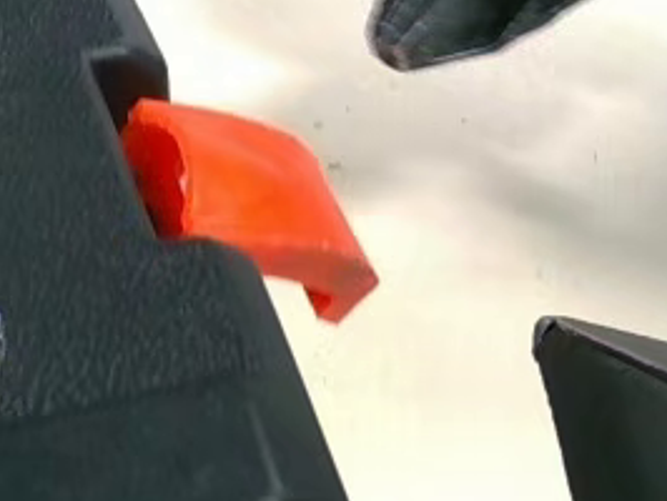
Operator: Quick one: point (638, 399) nearer the lens than the latch @ (257, 204)? (yes/no)
Robot: yes
Operator: Find the distance between point (48, 462) and the camera. Give it in cm.
Robot: 10.0cm
Operator: Range to point (61, 294)? Give it in cm.
Robot: 11.3cm
Operator: Which has the larger distance to the camera, point (216, 206) or point (89, 477)?
Robot: point (216, 206)
